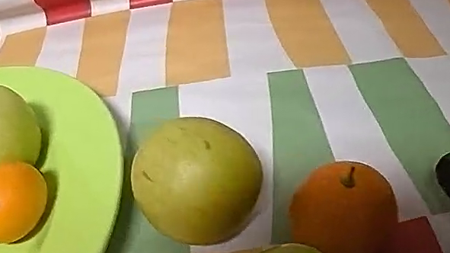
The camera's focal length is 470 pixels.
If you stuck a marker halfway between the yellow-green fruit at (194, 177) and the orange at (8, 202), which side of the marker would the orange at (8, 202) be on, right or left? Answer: left
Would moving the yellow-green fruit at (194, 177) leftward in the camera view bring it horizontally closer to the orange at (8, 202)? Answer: yes
